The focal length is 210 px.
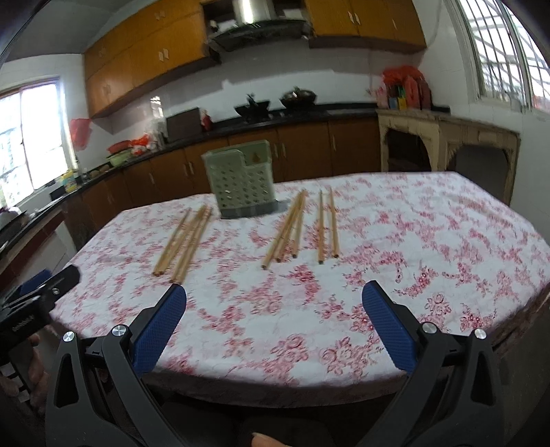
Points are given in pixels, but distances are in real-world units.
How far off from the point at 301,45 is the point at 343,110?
803 millimetres

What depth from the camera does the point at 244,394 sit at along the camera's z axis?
0.165 meters

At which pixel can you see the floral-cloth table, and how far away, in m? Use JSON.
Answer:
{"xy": [430, 241], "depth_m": 0.276}

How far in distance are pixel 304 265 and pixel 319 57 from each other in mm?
2139

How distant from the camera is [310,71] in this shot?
1643 millimetres

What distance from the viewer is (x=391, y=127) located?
3.672 feet

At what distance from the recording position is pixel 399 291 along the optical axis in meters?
0.216

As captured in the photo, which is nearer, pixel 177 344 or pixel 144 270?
pixel 177 344

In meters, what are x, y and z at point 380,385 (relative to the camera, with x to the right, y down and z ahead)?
(0.099, 0.152, 0.137)

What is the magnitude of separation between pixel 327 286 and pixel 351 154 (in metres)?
1.484

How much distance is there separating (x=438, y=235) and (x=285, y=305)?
0.282 metres

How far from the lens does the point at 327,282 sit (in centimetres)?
25.5

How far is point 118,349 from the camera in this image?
52 mm

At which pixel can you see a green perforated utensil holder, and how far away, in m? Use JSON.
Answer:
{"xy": [242, 187], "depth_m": 0.420}

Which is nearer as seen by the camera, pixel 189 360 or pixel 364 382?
pixel 364 382

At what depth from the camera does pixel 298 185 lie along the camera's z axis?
0.563m

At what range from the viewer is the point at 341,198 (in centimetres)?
46.0

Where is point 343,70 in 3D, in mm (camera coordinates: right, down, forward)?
(672, -1503, 1606)

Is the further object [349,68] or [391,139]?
[349,68]
